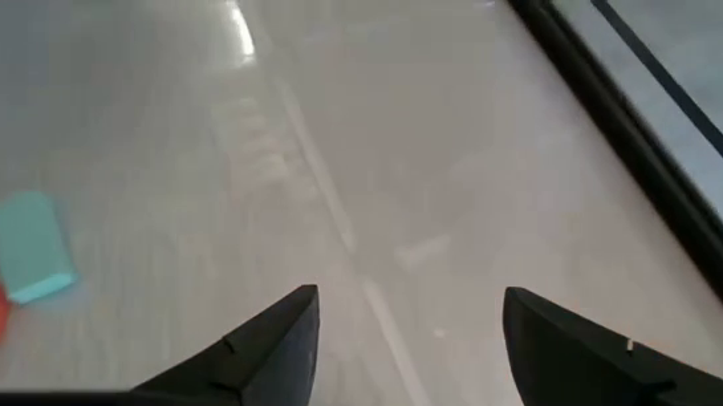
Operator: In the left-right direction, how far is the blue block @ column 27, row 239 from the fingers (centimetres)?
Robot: 20.4 left
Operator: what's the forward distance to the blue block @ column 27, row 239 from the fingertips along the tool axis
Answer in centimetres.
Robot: 13.0
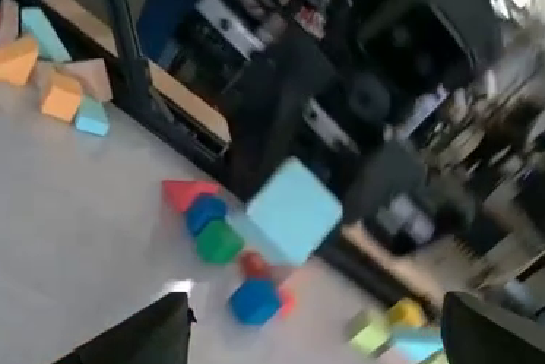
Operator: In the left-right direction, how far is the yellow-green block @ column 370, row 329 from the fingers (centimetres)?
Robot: 9.9 right
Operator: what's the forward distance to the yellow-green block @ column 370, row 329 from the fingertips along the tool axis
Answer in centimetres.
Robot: 34.0
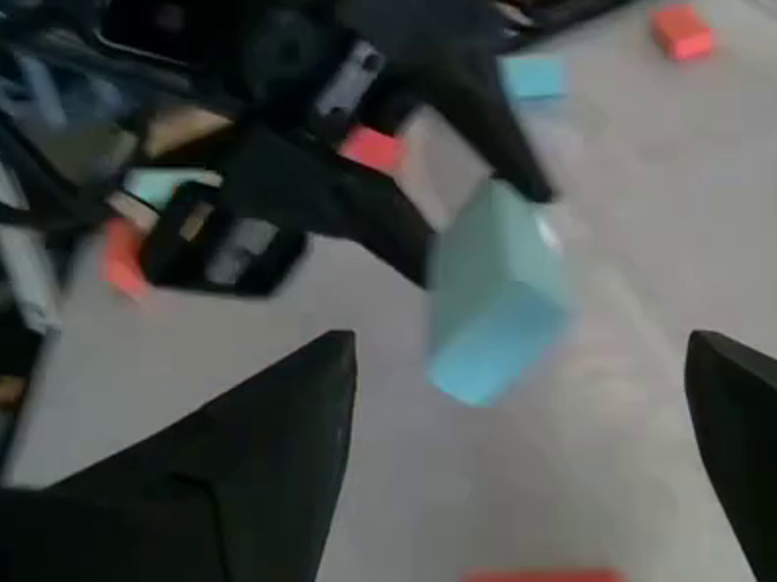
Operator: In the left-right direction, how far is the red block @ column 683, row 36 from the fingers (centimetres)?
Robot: 16.1 right
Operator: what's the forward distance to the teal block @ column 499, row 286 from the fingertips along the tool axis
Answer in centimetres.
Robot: 2.2
